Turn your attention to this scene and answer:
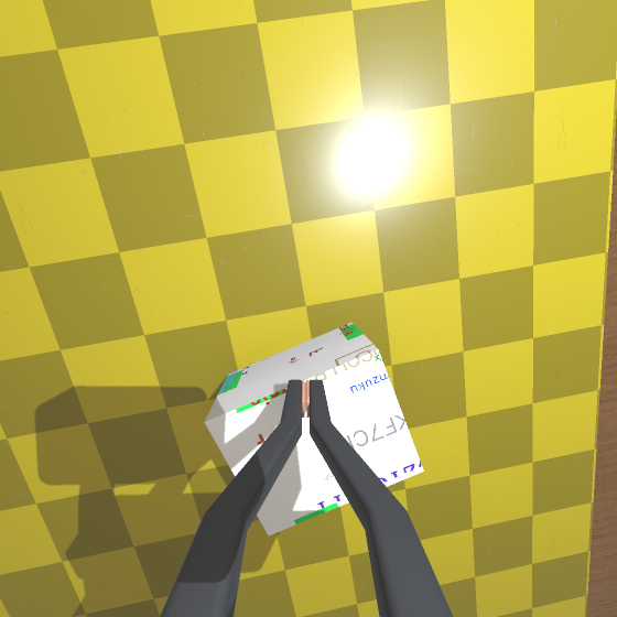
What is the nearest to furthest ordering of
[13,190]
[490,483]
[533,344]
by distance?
[13,190], [533,344], [490,483]

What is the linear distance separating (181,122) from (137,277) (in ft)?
0.330

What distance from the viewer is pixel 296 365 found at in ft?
0.531

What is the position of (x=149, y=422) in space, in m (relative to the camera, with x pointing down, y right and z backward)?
(0.085, -0.118, -0.200)

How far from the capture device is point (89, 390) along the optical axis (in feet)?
0.629

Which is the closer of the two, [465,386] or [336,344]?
[336,344]

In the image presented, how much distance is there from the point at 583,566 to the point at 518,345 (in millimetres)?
252

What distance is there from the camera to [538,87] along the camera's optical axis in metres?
0.176

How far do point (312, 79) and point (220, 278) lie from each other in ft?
0.447

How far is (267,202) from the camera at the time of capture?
17.7 centimetres

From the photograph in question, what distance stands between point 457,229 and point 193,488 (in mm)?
280

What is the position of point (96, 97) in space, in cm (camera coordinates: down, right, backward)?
(-12.4, -12.5, -15.9)

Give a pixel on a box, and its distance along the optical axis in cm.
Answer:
(350, 411), 14.4 cm

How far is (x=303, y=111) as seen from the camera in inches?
6.63

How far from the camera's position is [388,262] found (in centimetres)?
19.1

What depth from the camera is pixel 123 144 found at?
0.539ft

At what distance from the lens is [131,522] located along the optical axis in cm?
21.5

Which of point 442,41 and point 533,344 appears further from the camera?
point 533,344
